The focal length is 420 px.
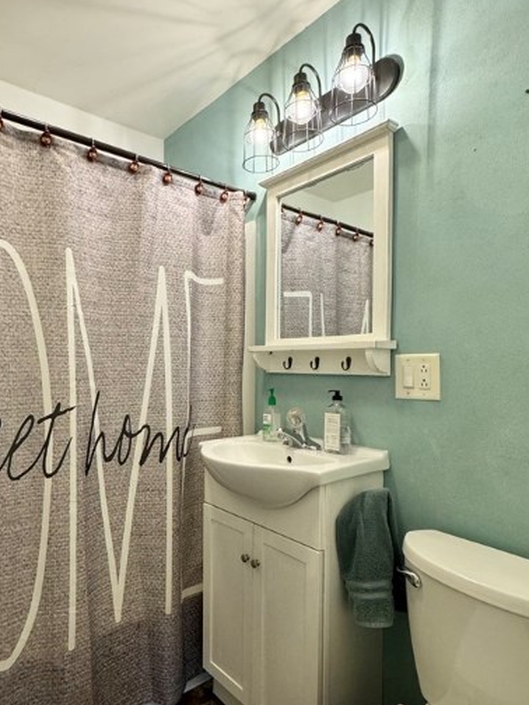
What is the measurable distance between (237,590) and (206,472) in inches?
15.7

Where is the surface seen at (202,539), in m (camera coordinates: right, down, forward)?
(-0.26, 0.75, 1.63)

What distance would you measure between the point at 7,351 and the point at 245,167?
3.97ft

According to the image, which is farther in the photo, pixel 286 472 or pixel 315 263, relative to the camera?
pixel 315 263

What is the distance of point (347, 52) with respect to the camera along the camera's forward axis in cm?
131

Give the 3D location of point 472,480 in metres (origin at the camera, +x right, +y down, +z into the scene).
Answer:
(0.53, 0.34, 1.15)

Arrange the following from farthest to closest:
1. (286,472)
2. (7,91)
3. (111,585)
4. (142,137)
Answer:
1. (142,137)
2. (7,91)
3. (111,585)
4. (286,472)

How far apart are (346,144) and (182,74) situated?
864 mm

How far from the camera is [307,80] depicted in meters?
1.49

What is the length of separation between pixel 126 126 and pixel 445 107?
153 cm

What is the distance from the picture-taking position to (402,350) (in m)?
1.30

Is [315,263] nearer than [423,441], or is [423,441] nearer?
[423,441]

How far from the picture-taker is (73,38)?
5.02 ft

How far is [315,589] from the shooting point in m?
1.13

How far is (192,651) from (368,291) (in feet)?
4.90

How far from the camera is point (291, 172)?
5.16 ft

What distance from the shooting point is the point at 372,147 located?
1.35m

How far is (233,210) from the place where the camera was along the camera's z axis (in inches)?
68.9

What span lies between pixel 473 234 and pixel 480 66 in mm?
430

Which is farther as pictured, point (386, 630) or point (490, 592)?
point (386, 630)

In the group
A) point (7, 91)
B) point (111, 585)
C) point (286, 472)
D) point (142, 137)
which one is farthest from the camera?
point (142, 137)

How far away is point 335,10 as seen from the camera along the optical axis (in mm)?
1498

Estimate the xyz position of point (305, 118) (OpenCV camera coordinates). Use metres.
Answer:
(0.13, -0.78, 1.47)
